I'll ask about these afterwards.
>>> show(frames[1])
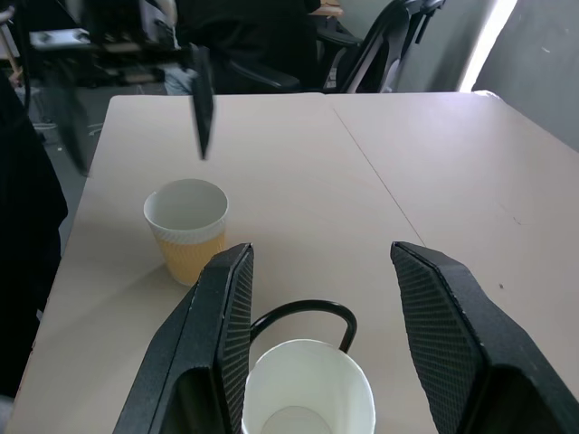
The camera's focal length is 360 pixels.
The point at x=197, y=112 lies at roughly 0.231 m from the camera.
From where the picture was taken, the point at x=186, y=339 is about 0.063 m away.
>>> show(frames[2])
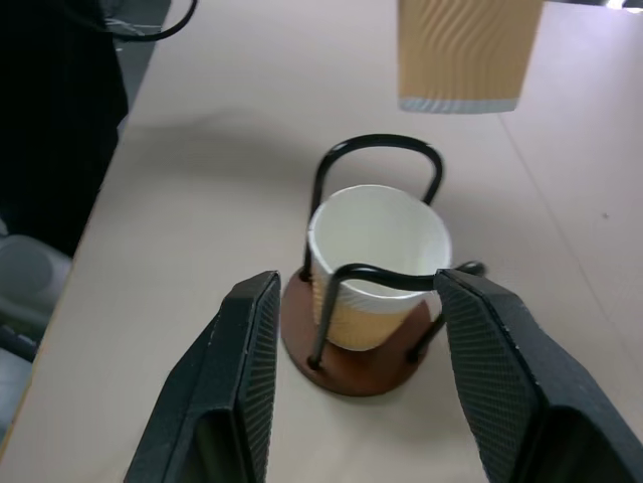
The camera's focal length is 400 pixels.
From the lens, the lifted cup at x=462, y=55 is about 0.163 m away.
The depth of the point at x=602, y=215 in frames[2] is 0.373 m.
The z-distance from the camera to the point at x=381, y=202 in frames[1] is 0.472 m.
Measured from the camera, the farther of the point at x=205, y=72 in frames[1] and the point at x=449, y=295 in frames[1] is the point at x=205, y=72 in frames[1].
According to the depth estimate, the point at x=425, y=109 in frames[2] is 0.180 m from the camera.
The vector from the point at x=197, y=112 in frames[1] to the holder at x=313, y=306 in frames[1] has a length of 0.141 m.
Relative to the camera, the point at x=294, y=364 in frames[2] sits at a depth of 0.257 m.
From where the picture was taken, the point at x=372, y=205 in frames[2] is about 0.227 m away.
